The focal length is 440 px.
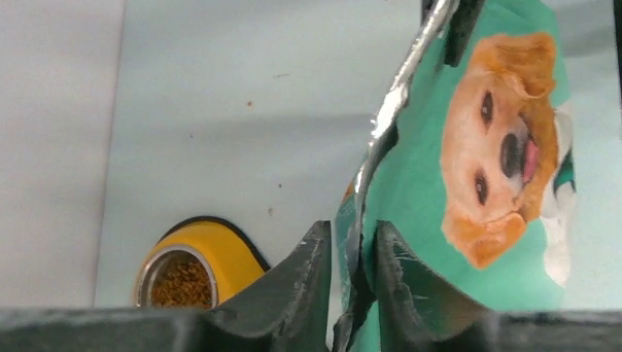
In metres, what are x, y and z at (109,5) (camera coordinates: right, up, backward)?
(-0.323, 0.276, -0.747)

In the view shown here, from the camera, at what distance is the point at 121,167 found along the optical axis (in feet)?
2.344

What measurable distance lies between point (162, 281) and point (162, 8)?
0.425 metres

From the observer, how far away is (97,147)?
71.8 centimetres

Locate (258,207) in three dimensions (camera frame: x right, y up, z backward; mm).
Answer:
(-65, -40, -581)

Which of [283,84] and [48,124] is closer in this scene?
[283,84]

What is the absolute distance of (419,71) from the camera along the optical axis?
0.133 meters

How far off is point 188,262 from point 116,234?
0.160 m

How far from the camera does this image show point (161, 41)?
2.347ft

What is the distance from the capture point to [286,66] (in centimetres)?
59.3

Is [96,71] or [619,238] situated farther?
[96,71]

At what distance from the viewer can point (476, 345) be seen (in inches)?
1.25

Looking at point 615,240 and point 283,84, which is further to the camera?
point 283,84

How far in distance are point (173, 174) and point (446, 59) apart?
56.9 centimetres

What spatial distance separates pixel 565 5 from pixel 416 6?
164mm

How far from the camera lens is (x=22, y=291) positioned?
61.9 centimetres

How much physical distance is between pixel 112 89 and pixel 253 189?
0.330m

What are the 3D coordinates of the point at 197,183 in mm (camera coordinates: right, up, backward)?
(-156, -11, -636)

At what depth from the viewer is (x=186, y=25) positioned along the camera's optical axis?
0.694 m

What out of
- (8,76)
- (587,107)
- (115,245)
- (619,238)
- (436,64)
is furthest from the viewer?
(115,245)

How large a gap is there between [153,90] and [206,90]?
4.12 inches

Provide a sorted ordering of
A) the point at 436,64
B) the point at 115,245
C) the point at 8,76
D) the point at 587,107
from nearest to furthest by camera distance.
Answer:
the point at 436,64
the point at 587,107
the point at 8,76
the point at 115,245

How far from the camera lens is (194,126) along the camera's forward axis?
0.656 meters
